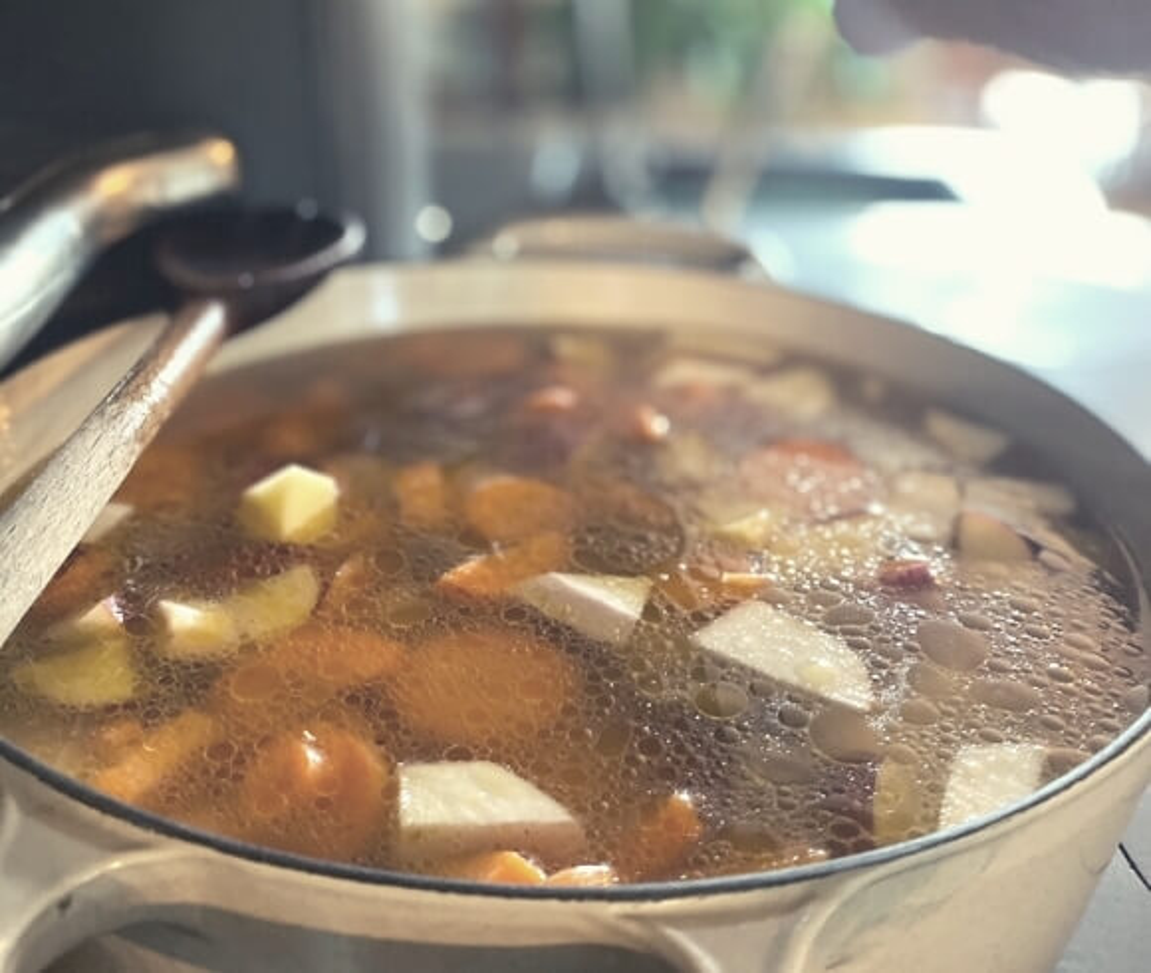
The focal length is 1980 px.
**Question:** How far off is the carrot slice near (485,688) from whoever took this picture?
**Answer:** 43.0cm

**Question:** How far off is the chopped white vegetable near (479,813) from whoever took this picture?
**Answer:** 39.5cm

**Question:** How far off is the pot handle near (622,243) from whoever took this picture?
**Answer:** 69.6cm

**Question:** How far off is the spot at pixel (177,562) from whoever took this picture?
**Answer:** 47.0cm

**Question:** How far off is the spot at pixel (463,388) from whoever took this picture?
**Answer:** 57.1cm

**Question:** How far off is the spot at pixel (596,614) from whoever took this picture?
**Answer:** 45.0cm

